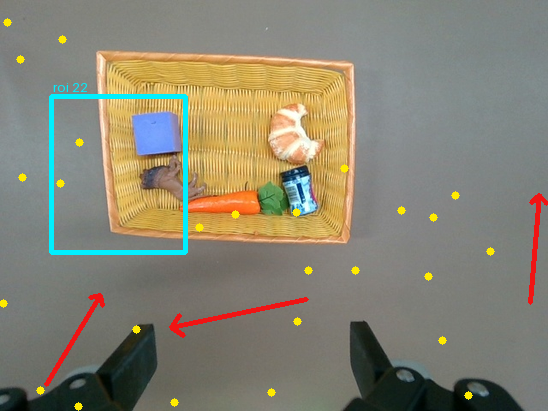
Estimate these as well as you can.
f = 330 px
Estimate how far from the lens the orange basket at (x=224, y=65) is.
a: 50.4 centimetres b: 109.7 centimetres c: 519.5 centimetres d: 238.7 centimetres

a

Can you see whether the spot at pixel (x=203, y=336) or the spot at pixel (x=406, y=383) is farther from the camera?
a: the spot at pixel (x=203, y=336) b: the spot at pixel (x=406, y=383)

a

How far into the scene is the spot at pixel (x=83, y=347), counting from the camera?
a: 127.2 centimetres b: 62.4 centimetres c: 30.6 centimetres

b

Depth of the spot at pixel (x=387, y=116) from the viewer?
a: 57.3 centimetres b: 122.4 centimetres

a

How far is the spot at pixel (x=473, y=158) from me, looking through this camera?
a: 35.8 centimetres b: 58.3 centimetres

b

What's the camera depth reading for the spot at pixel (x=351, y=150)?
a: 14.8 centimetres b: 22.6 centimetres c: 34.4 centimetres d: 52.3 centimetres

d

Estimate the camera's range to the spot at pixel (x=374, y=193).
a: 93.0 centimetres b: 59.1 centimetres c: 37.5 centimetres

b

